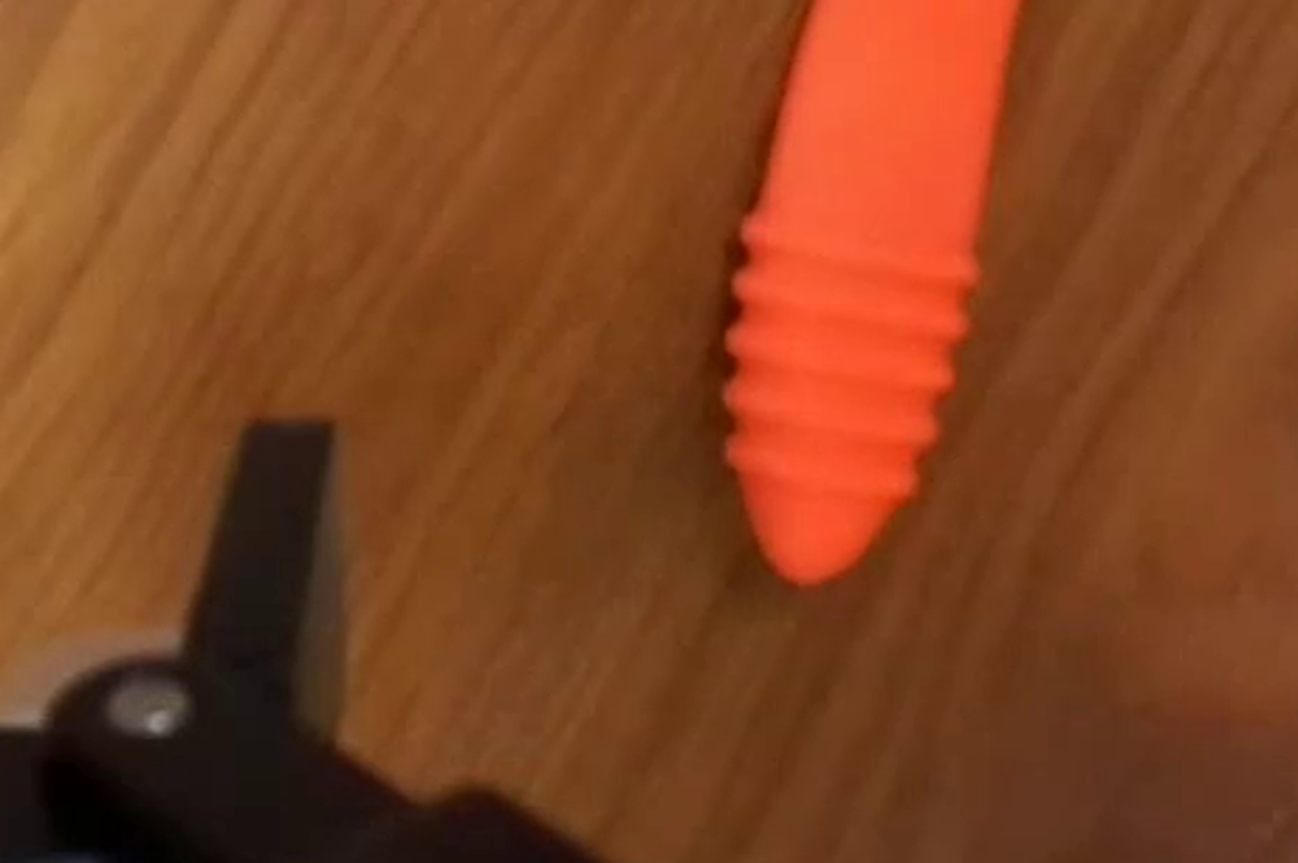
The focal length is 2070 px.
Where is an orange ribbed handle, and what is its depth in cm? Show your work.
Position in the image: (856, 280)
Endpoints: (782, 106), (992, 150)
Size in the image = √((992 − 782)² + (150 − 106)²) = 215 px
Real size ≈ 2.0 cm
Depth = focal length × real size ÷ size in the image = 2070 × 2.0 ÷ 215 = 19.3 cm
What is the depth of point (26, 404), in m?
0.193
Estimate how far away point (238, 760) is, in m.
0.110
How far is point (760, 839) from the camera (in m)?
0.219
